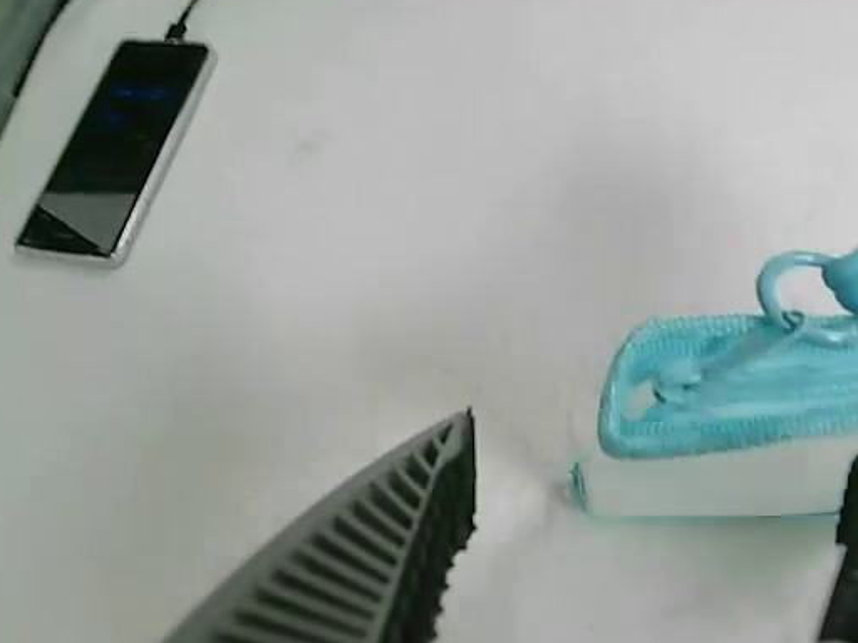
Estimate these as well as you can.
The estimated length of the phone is 14.6 cm.
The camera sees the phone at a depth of 42.9 cm.
